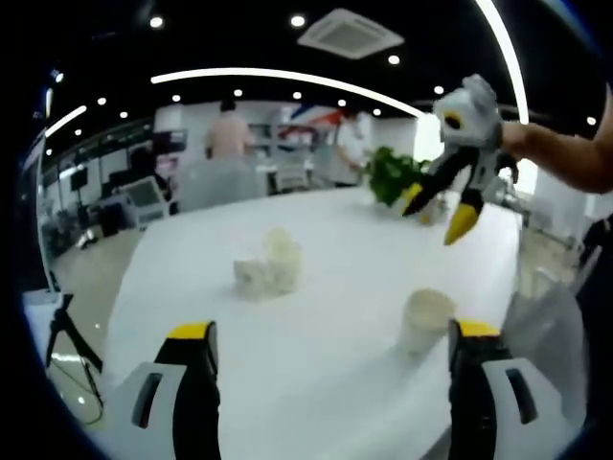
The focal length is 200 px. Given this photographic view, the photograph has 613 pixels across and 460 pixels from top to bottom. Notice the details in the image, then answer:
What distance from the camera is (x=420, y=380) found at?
0.215m

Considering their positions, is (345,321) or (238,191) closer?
(345,321)

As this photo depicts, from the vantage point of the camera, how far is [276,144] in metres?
4.906

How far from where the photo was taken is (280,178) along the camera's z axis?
2.872m

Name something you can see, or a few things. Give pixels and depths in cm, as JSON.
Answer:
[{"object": "white table", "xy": [317, 250], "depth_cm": 57.8}, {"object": "single paper cup", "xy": [423, 322], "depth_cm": 22.2}, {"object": "leafy green plant", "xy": [391, 176], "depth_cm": 73.6}]

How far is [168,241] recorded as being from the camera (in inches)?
23.33

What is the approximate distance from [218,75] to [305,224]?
490.4cm

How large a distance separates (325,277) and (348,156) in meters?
1.411

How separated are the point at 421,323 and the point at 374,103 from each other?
7.583 metres

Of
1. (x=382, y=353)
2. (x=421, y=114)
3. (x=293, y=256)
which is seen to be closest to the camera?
(x=382, y=353)

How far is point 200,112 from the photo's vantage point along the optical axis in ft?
11.582

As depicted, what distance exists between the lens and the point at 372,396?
202 millimetres

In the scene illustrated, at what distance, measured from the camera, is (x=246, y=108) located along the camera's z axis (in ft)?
13.696

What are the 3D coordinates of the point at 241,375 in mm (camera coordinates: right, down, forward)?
(-120, 196, 220)

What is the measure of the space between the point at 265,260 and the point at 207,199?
0.845m

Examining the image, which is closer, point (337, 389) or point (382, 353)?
point (337, 389)

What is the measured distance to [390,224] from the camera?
80.3 centimetres

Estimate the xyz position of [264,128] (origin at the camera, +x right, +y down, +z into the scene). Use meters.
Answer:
(-1.624, -2.772, 4.618)
